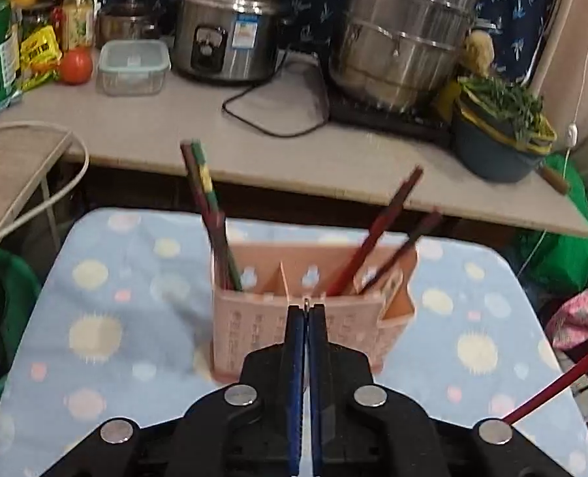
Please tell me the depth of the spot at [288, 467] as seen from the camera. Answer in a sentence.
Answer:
It's roughly 0.069m from the lens.
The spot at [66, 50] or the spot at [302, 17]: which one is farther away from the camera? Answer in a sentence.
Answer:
The more distant is the spot at [302, 17].
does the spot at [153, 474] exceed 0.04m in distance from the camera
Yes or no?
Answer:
Yes
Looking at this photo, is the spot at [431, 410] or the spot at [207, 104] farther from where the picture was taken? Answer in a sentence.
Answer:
The farther one is the spot at [207, 104].
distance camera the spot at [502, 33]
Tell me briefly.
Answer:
Looks like 0.892m.
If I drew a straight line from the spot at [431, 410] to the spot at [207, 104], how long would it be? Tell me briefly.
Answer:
About 0.656m apart.
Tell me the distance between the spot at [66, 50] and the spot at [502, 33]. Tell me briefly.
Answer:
1.147m
